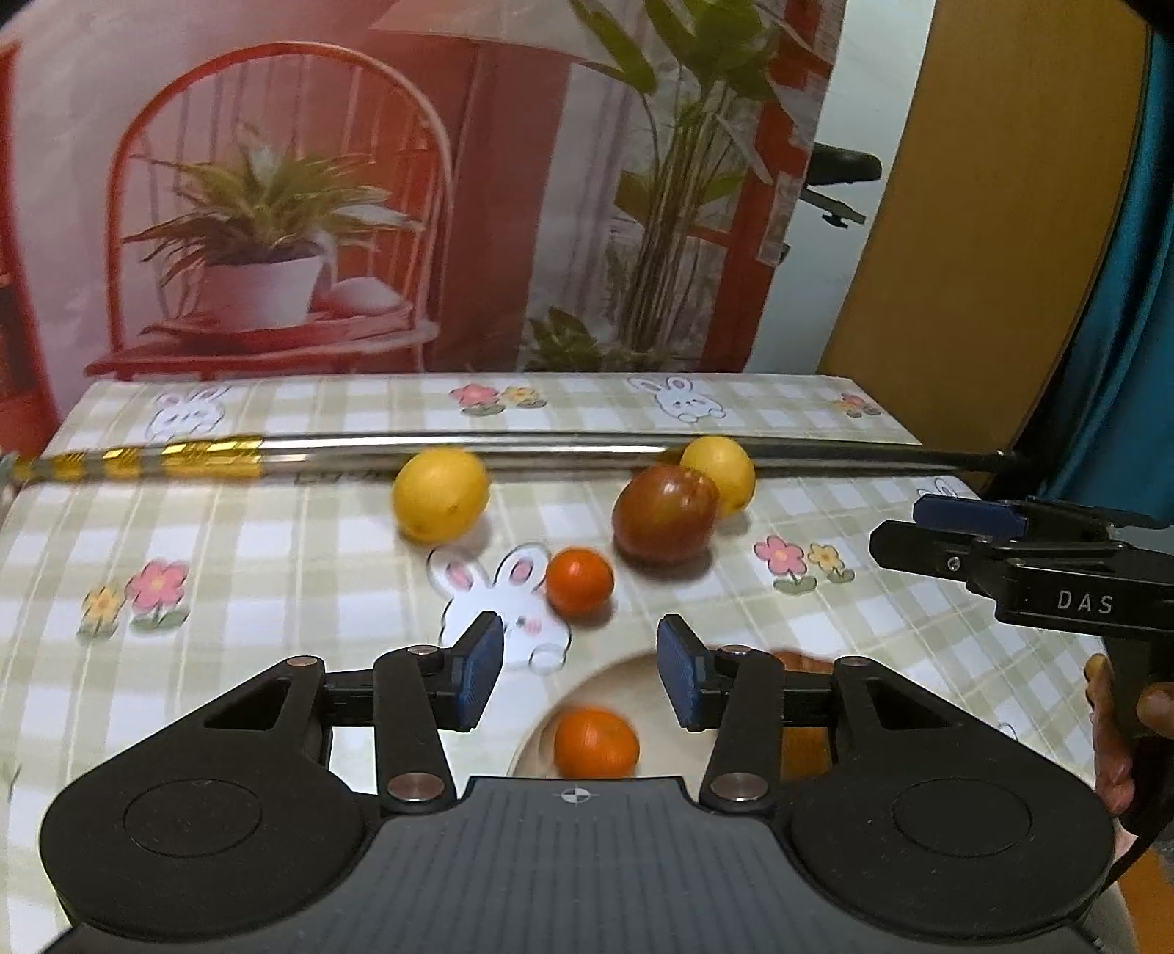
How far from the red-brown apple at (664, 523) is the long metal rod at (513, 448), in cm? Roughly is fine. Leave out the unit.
12
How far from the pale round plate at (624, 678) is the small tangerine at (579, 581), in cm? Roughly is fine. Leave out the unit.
6
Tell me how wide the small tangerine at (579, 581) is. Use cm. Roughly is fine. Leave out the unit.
4
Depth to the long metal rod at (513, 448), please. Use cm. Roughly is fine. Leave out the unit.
37
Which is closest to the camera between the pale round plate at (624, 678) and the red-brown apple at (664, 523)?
pale round plate
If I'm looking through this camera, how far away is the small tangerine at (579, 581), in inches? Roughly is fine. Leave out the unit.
11
